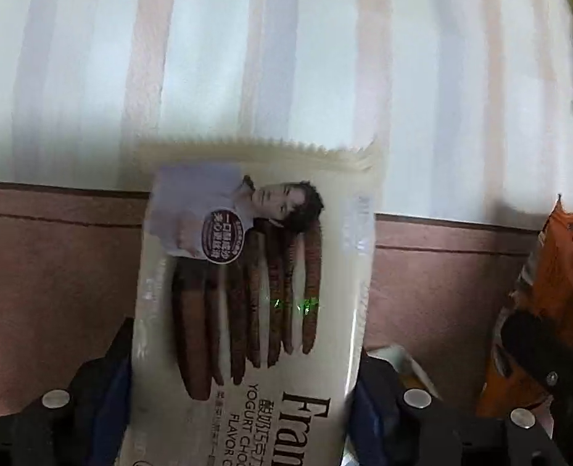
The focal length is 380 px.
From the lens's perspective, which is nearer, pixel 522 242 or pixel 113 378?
pixel 113 378

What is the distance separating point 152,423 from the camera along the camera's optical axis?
0.082 meters

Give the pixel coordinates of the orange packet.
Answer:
[564,274]

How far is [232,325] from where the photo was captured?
0.274 feet

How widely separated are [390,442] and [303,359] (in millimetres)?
28

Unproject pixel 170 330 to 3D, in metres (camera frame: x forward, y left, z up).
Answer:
(0.084, 0.027, -0.023)

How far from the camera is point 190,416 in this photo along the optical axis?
82 mm

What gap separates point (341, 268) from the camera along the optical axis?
0.084 m

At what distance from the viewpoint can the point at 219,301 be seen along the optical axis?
84mm

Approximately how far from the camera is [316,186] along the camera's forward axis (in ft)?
0.279

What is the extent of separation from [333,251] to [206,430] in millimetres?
53

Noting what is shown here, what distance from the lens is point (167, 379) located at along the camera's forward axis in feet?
0.273

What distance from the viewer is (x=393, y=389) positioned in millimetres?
84

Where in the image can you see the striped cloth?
(83, 65)

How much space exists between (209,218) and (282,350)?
0.035 metres

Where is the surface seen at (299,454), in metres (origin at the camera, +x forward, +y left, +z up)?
(0.080, -0.005, -0.053)

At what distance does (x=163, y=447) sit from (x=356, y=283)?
63 mm
